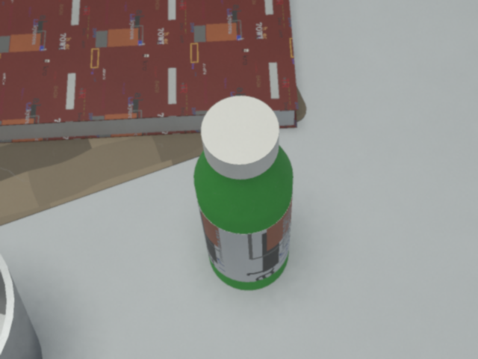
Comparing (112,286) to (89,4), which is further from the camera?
(89,4)

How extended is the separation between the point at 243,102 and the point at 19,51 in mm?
204

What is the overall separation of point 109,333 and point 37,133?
0.124m

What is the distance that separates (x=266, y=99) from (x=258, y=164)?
145mm

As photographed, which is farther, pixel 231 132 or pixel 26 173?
pixel 26 173

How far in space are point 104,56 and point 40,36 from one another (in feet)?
0.135

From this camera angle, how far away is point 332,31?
0.489 metres

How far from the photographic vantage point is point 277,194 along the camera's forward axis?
33.2cm

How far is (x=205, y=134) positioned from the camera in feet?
1.008

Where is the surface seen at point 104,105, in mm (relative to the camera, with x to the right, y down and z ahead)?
(-75, -41, 447)

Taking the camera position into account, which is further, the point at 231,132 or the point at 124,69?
the point at 124,69

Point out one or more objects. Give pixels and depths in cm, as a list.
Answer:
- bottle (244, 193): 32.3 cm

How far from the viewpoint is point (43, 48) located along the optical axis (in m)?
0.465

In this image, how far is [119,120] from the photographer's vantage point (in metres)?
0.447

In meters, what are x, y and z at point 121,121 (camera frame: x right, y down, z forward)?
(-0.066, -0.032, 0.449)

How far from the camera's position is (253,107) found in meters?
0.312

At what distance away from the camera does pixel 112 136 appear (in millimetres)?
461

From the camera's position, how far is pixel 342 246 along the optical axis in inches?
16.91
